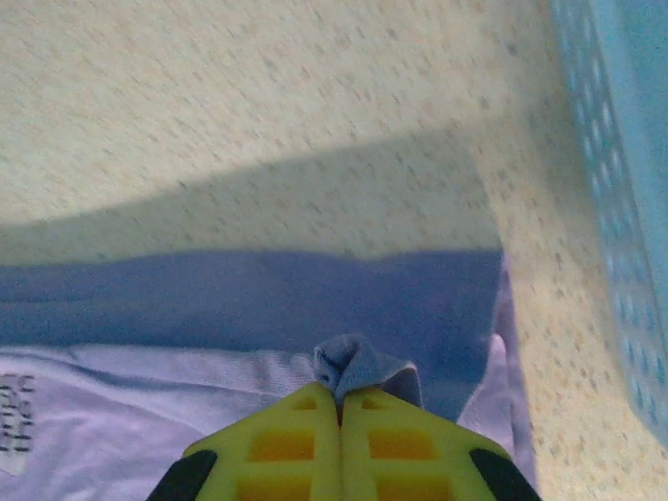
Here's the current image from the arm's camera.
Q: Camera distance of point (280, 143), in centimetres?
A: 22.4 centimetres.
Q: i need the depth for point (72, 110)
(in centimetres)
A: 28.6 centimetres.
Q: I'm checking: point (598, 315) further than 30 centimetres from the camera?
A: No.
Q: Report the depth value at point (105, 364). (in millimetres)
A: 253 millimetres.
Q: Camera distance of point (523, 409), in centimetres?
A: 17.1 centimetres.
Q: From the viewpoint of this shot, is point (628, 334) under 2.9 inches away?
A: No.
